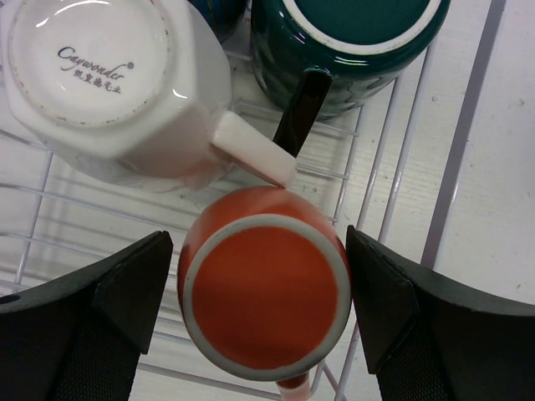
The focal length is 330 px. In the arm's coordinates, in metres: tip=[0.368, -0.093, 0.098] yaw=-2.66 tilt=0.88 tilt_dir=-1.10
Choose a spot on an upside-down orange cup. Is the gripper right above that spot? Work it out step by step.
Upside-down orange cup: pixel (265, 296)
Going straight down, the gripper lands at: (254, 256)
Error right in the picture ~ 0.005 m
Error up in the picture ~ -0.008 m
Picture right, in the arm's axes = (cos(yaw), sin(yaw)) = (cos(-2.66), sin(-2.66)) = (-0.886, -0.463)
Picture up, in the arm's axes = (-sin(yaw), cos(yaw)) = (0.463, -0.886)
Move = error right * picture right + error up * picture up = 0.005 * (-0.886, -0.463) + (-0.008) * (0.463, -0.886) = (-0.008, 0.005) m
Goal = tip + move = (0.368, -0.093) + (-0.008, 0.005) = (0.360, -0.088) m
Distance to move = sqrt((-0.008)**2 + 0.005**2) = 0.009 m
Lined up (within 0.02 m)? 0.009 < 0.02, so yes
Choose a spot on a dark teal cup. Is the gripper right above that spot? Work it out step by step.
Dark teal cup: pixel (352, 42)
Going straight down, the gripper lands at: (254, 256)
Error right in the picture ~ 0.038 m
Error up in the picture ~ 0.087 m
Picture right, in the arm's axes = (cos(yaw), sin(yaw)) = (cos(-2.66), sin(-2.66)) = (-0.886, -0.463)
Picture up, in the arm's axes = (-sin(yaw), cos(yaw)) = (0.463, -0.886)
Move = error right * picture right + error up * picture up = 0.038 * (-0.886, -0.463) + 0.087 * (0.463, -0.886) = (0.007, -0.095) m
Goal = tip + move = (0.368, -0.093) + (0.007, -0.095) = (0.375, -0.188) m
Distance to move = sqrt(0.007**2 + (-0.095)**2) = 0.095 m
Lined up (within 0.02 m)? 0.095 >= 0.02, so no
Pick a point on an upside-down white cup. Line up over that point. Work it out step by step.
Upside-down white cup: pixel (109, 84)
Going straight down, the gripper lands at: (254, 256)
Error right in the picture ~ -0.042 m
Error up in the picture ~ 0.057 m
Picture right, in the arm's axes = (cos(yaw), sin(yaw)) = (cos(-2.66), sin(-2.66)) = (-0.886, -0.463)
Picture up, in the arm's axes = (-sin(yaw), cos(yaw)) = (0.463, -0.886)
Move = error right * picture right + error up * picture up = -0.042 * (-0.886, -0.463) + 0.057 * (0.463, -0.886) = (0.064, -0.031) m
Goal = tip + move = (0.368, -0.093) + (0.064, -0.031) = (0.432, -0.124) m
Distance to move = sqrt(0.064**2 + (-0.031)**2) = 0.071 m
Already lined up (within 0.02 m)? 0.071 >= 0.02, so no
